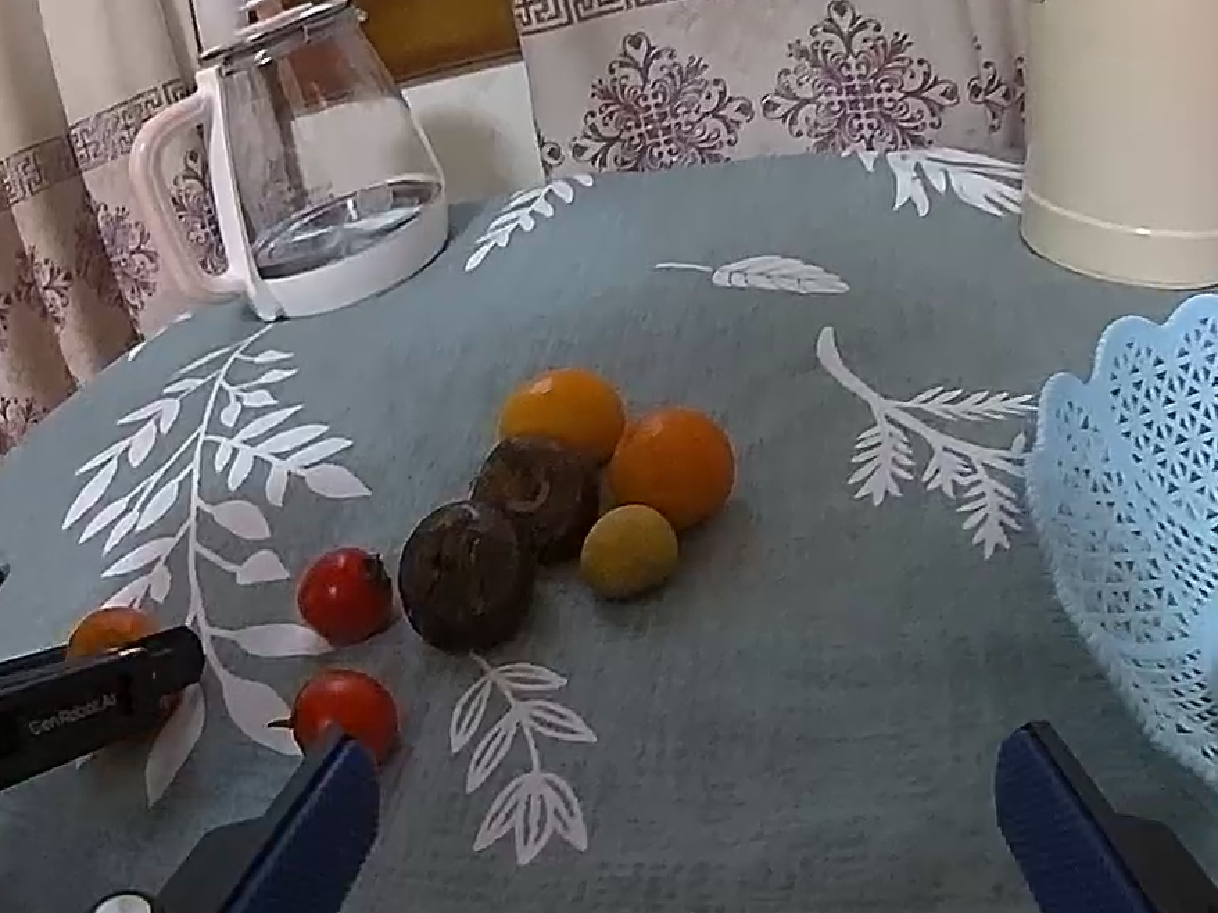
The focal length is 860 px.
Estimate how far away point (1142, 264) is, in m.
0.355
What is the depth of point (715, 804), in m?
0.185
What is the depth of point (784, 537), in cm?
25.5
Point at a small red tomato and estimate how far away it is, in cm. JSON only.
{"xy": [344, 595], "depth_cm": 23.9}
